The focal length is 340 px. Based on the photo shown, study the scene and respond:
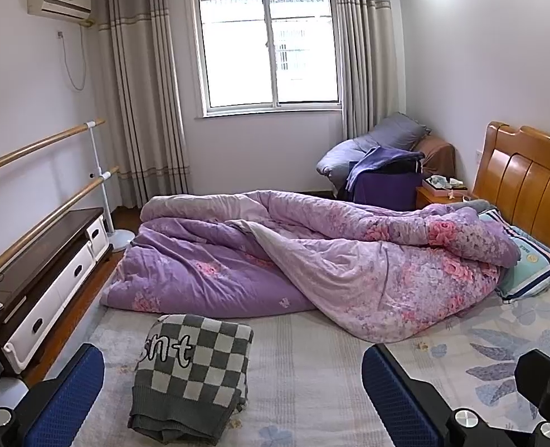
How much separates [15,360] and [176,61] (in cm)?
291.8

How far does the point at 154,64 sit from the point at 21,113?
1448 mm

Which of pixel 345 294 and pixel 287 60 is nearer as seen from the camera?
pixel 345 294

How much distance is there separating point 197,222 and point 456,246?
3.600 ft

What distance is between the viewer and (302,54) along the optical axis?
3.189 meters

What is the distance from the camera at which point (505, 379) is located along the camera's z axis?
788 mm

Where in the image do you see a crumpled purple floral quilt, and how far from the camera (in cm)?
[316,261], 119.2 cm

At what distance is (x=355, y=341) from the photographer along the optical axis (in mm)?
1017

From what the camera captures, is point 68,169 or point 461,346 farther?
point 68,169

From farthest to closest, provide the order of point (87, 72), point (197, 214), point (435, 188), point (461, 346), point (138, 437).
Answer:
point (87, 72) → point (435, 188) → point (197, 214) → point (461, 346) → point (138, 437)

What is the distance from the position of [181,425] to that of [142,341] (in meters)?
0.432

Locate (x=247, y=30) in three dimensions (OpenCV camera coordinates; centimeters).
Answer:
(-22.7, -196.3, 307.1)

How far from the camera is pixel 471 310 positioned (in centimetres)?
111.0

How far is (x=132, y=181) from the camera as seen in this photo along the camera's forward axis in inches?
131.36

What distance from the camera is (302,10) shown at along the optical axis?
118.71 inches

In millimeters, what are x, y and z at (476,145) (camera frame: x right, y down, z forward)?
(1446, -572, 2094)

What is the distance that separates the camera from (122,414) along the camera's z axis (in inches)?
28.98

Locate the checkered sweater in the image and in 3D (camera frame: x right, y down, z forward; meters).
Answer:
(191, 375), at (-0.192, 0.359, 0.733)

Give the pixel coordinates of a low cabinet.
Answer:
(49, 278)

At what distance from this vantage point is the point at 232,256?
1.352 meters

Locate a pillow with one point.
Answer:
[534, 267]
